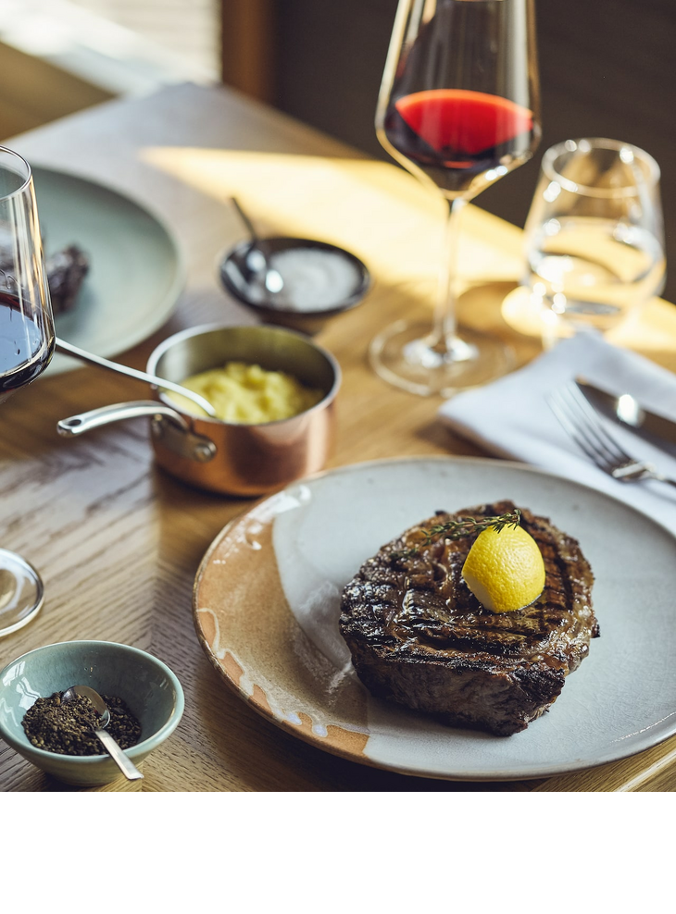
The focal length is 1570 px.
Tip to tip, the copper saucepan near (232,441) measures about 14.6 cm.
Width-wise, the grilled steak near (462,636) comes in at 11.7 cm.
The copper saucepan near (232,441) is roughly 8.9 cm across.
